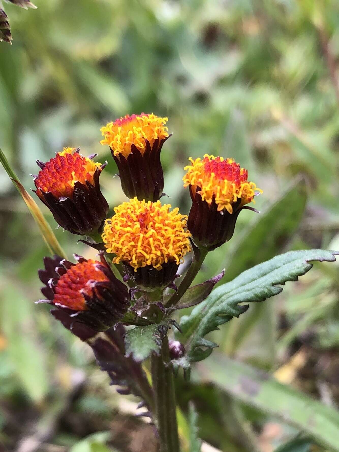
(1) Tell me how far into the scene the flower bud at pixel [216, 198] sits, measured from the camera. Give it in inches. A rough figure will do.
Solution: 3
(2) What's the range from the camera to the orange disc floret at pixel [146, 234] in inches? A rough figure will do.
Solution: 3
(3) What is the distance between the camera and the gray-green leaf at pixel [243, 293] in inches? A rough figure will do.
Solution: 3
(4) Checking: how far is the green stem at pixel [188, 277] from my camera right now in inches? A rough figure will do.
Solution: 3
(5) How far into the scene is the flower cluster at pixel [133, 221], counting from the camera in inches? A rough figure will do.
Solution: 3
